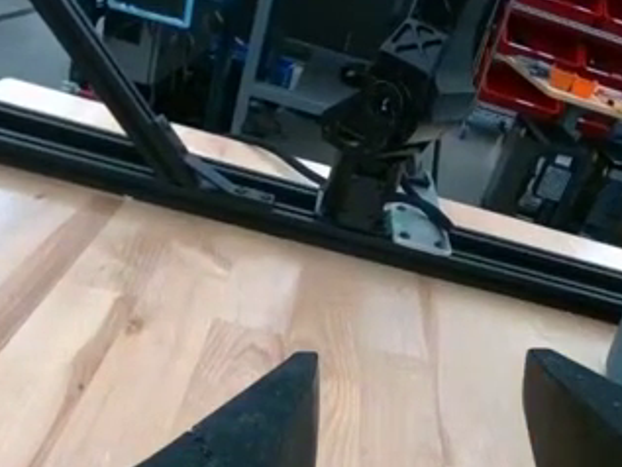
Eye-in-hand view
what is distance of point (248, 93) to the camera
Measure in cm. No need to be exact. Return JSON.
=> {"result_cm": 260}
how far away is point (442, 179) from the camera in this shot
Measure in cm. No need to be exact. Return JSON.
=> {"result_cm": 315}
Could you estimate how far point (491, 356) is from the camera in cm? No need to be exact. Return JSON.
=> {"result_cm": 42}
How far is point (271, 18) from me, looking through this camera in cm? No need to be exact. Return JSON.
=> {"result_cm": 245}
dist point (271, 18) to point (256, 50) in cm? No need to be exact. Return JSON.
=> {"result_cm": 13}
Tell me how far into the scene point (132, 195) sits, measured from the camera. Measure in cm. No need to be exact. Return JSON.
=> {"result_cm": 49}
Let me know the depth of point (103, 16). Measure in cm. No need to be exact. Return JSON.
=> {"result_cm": 238}
